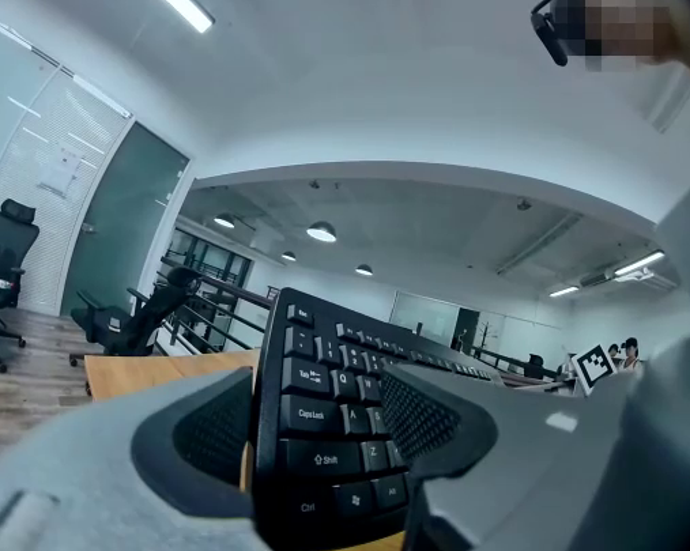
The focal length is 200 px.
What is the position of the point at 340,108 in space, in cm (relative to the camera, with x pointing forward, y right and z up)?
(169.4, 0.2, 166.5)

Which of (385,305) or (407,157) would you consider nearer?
(407,157)

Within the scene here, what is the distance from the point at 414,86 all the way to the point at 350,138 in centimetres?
84.8

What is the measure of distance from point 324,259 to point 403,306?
3038 millimetres

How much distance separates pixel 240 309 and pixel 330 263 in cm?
389.6

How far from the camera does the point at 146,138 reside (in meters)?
1.410

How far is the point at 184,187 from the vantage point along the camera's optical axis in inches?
80.75

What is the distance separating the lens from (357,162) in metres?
1.448

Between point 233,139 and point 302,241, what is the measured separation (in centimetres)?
465.2

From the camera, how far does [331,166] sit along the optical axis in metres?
1.565

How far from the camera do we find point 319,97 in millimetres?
1816

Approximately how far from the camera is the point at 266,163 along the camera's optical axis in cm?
176.8

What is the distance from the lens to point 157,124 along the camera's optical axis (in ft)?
4.774

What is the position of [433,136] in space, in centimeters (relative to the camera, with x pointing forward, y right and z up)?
(130.9, 68.4, 102.1)

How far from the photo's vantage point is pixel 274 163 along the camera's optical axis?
172.2 centimetres

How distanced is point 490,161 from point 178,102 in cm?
334.8

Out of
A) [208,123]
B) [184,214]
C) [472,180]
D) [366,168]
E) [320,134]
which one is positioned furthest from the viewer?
[184,214]

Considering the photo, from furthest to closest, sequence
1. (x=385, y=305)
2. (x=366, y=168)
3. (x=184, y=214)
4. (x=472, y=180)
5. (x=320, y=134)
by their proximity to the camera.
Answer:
(x=385, y=305)
(x=184, y=214)
(x=320, y=134)
(x=366, y=168)
(x=472, y=180)

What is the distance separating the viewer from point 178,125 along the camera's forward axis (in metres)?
1.703

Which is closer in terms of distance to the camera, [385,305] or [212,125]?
[212,125]

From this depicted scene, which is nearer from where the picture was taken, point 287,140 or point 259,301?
point 259,301

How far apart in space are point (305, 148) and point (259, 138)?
83.8 cm

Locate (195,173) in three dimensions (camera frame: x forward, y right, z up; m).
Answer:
(2.139, -1.985, 1.385)
